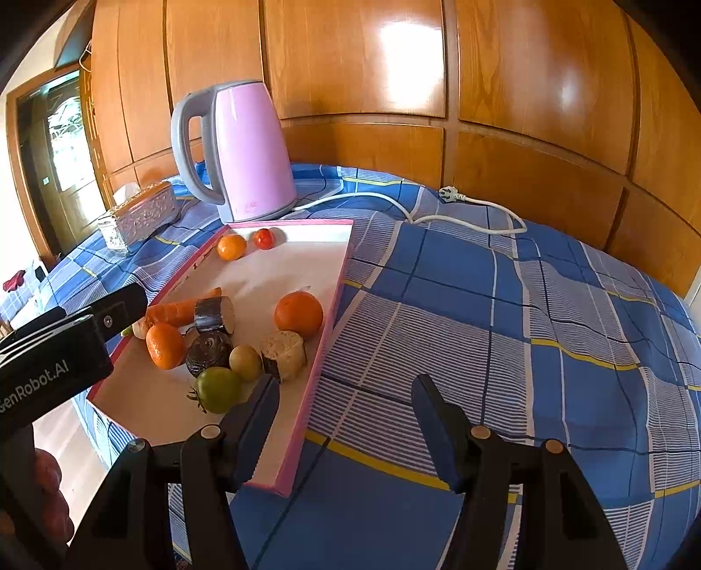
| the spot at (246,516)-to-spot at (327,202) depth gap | 32.3 centimeters |
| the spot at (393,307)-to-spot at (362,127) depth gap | 18.7 centimeters |
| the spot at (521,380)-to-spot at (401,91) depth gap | 18.2 centimeters |
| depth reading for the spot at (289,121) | 48.4 centimeters |
